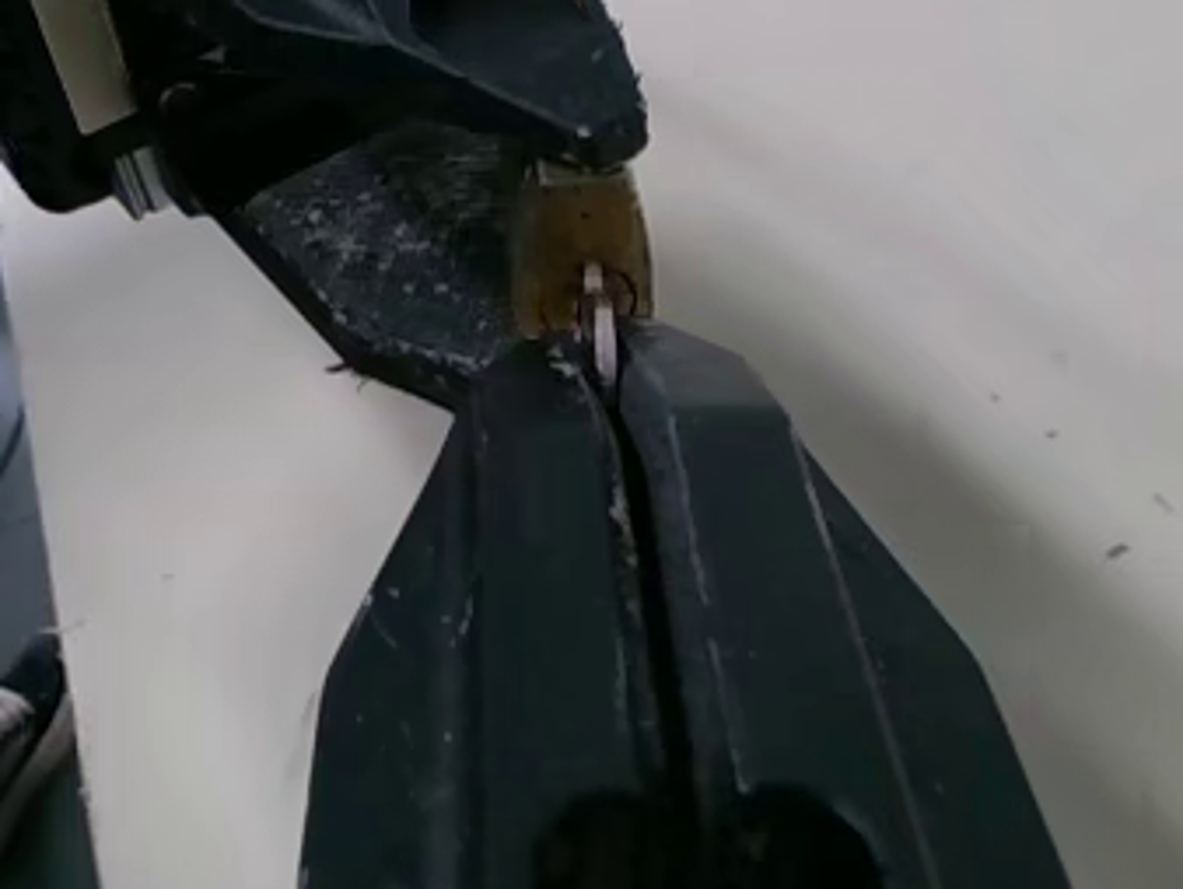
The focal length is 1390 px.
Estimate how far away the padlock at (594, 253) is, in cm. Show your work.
Physical size ≈ 1.1 cm
Edges: (512, 253), (649, 253)
Size in the image = 649 - 512 = 137 px
Depth = focal length × physical size / size in the image = 1390 × 1.1 / 137 = 11.2 cm
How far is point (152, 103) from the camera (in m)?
0.16
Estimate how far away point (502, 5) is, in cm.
10.6
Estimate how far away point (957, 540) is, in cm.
19.6
